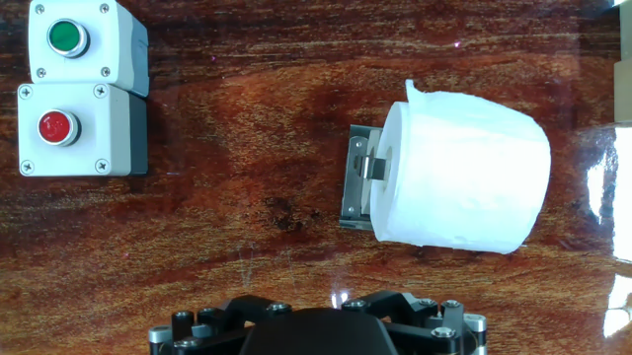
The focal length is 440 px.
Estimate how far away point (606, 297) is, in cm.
45.4
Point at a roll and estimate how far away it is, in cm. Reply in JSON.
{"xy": [457, 197], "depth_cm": 33.1}
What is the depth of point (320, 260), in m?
0.450
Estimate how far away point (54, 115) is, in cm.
34.7
